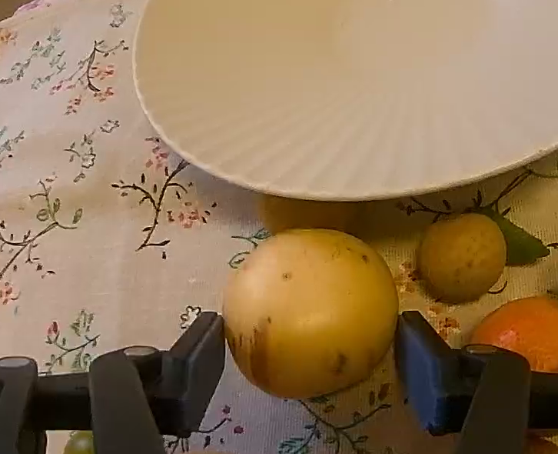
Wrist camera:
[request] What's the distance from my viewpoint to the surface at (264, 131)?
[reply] about 7.3 in
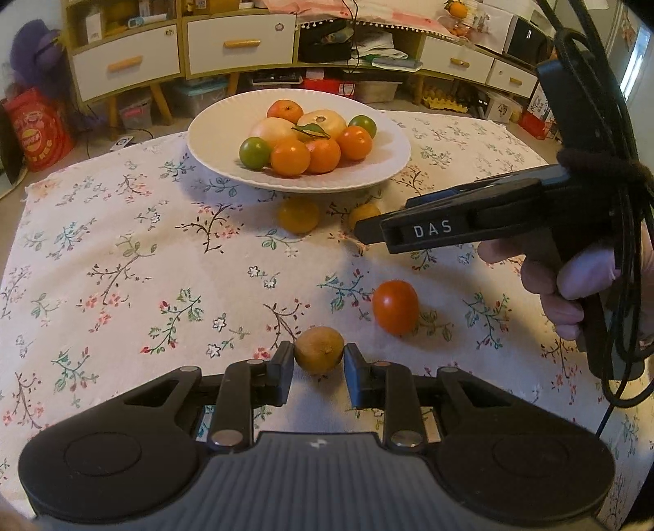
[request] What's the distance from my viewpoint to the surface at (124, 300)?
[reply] about 7.1 in
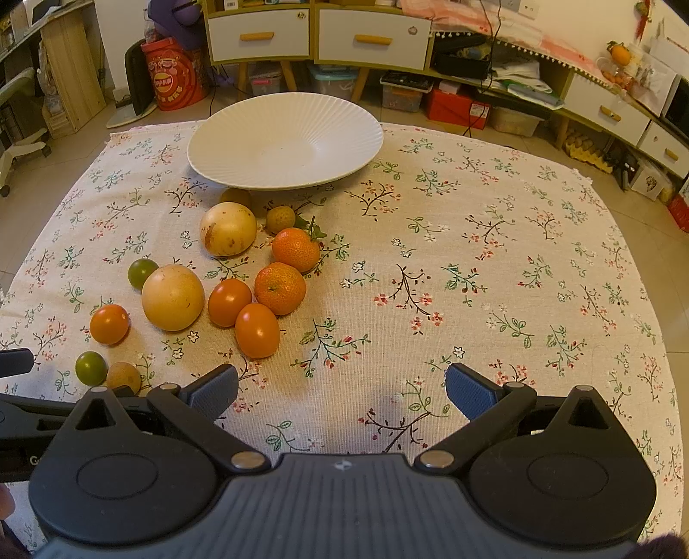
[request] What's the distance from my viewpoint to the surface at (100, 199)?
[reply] about 11.7 in
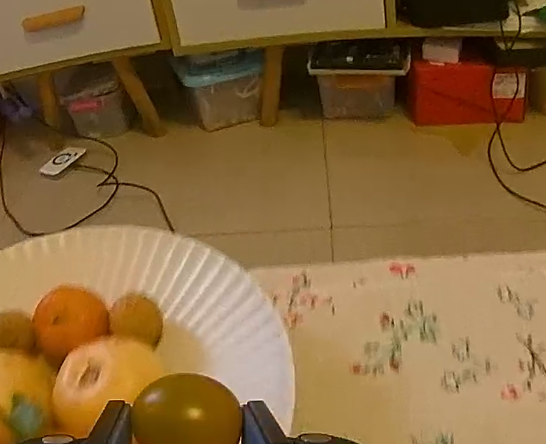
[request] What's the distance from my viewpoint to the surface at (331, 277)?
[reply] about 11.8 in
